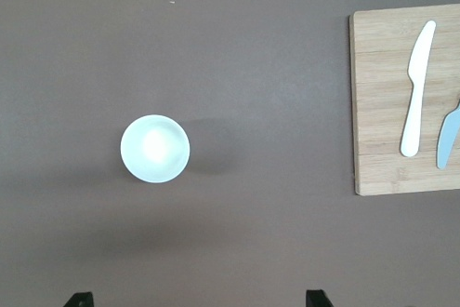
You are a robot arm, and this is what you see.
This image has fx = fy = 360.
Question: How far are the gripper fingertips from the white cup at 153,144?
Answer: I'd put it at 29.7 cm.

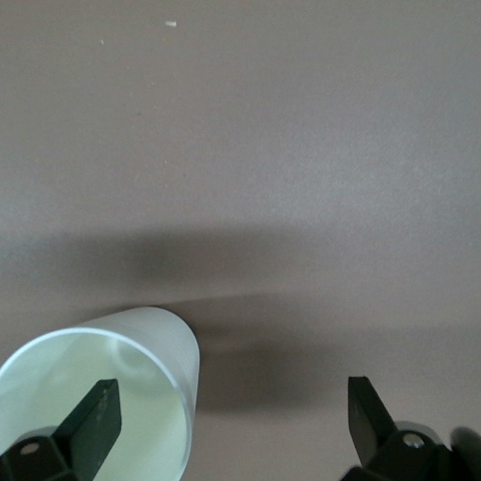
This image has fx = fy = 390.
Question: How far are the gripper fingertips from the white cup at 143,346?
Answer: I'd put it at 4.5 cm.

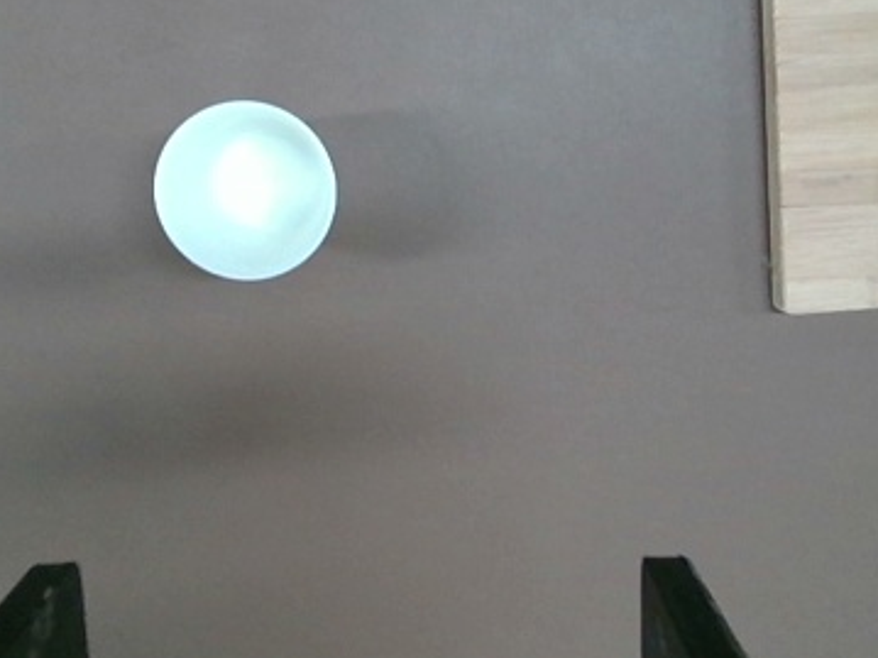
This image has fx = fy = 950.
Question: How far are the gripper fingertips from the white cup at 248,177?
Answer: I'd put it at 29.5 cm.

